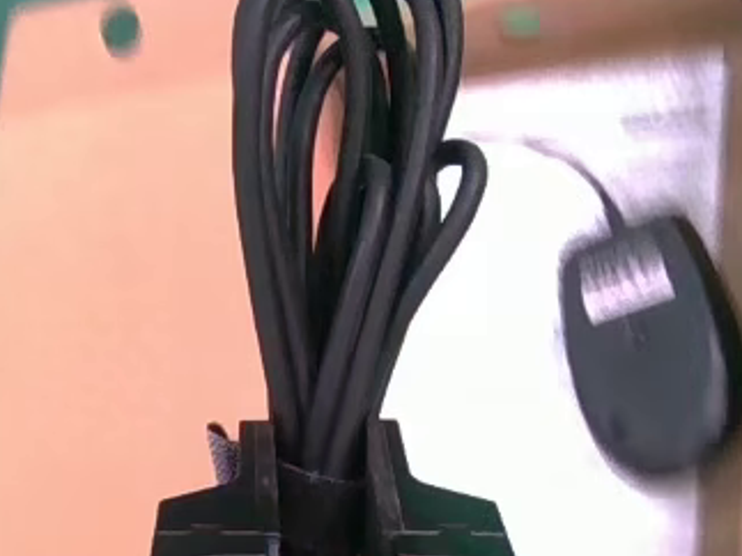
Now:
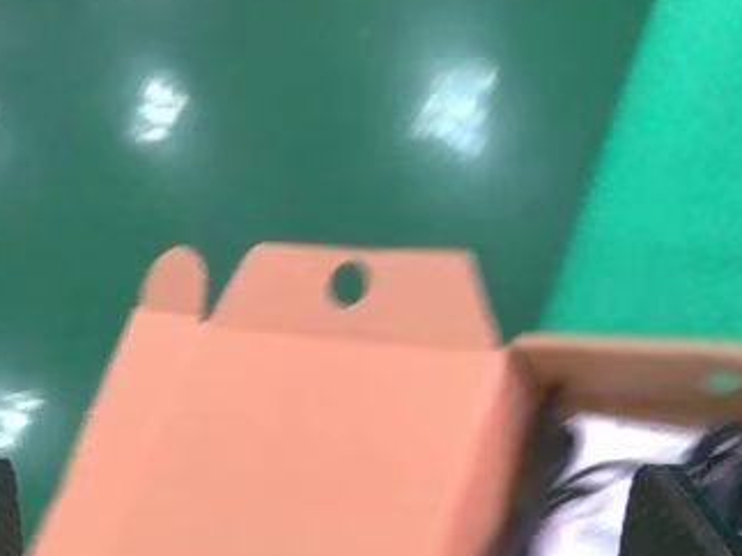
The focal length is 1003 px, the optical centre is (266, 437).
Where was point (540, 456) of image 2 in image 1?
hidden
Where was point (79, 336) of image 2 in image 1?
out of view
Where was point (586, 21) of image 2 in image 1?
out of view
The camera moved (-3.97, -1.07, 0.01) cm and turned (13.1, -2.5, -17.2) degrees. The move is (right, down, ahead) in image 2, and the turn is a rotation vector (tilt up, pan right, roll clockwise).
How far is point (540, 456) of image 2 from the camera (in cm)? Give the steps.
Same point in image 1: hidden, so can't triangulate
Depth by eye ~ 45.1 cm
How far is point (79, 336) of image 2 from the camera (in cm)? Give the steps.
Same point in image 1: out of view, so can't triangulate
Depth by eye ~ 64.7 cm
